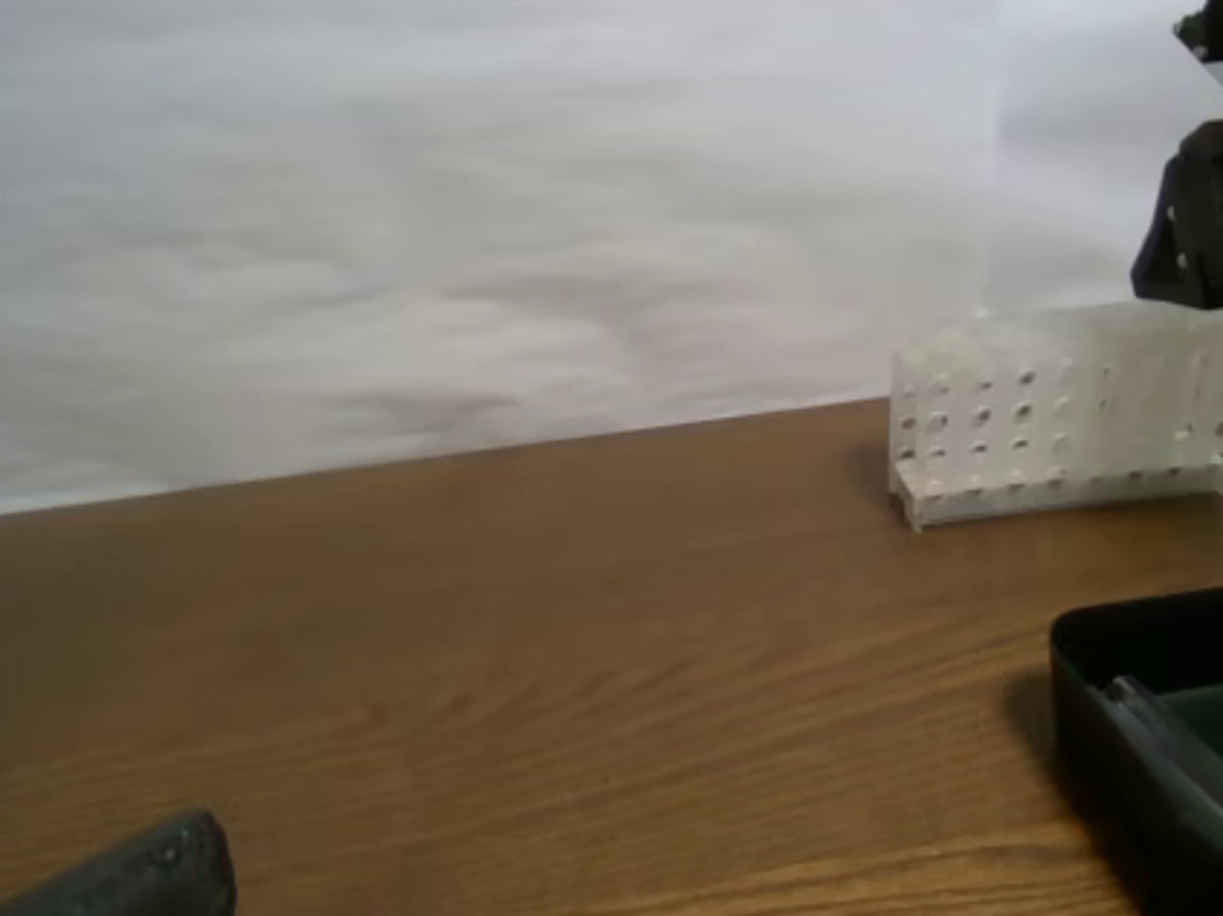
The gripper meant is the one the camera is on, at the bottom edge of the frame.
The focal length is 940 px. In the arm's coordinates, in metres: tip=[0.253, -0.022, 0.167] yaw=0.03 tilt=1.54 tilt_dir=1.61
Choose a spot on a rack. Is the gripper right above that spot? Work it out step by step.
Rack: pixel (1082, 421)
Going straight down, the gripper lands: below the picture
Error right in the picture ~ 0.170 m
Error up in the picture ~ 0.387 m
Picture right, in the arm's axes = (cos(yaw), sin(yaw)) = (cos(0.03), sin(0.03)) = (1.000, 0.030)
Picture up, in the arm's axes = (-sin(yaw), cos(yaw)) = (-0.030, 1.000)
Move = error right * picture right + error up * picture up = 0.170 * (1.000, 0.030) + 0.387 * (-0.030, 1.000) = (0.158, 0.392) m
Goal = tip + move = (0.253, -0.022) + (0.158, 0.392) = (0.411, 0.370) m
Distance to move = sqrt(0.158**2 + 0.392**2) = 0.423 m
Lined up (within 0.02 m)? 0.423 >= 0.02, so no
